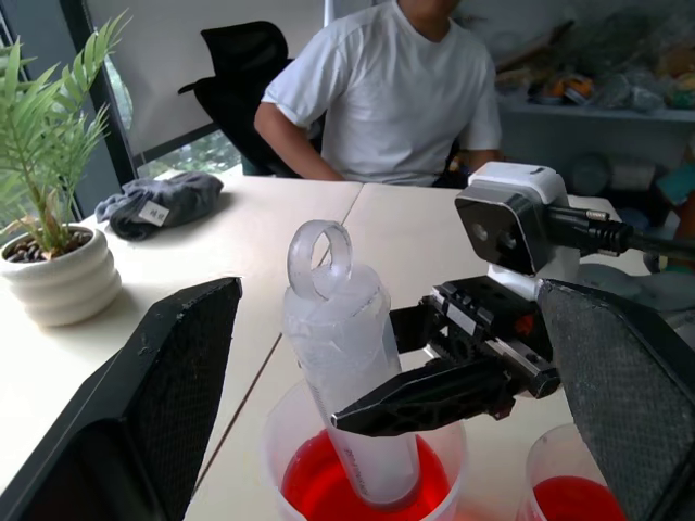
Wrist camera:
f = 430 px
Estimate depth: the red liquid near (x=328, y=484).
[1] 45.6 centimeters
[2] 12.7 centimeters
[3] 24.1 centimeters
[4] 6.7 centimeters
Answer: [3]
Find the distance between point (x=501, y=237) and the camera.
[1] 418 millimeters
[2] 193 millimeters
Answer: [2]
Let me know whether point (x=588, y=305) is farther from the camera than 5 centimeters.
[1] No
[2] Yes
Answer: [2]
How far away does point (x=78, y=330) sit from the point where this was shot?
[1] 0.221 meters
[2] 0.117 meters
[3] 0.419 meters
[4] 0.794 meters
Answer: [3]
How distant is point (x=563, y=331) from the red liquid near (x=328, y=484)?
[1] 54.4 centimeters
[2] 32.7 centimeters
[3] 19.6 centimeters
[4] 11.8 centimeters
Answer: [3]
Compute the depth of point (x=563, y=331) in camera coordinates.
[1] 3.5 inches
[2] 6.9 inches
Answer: [1]
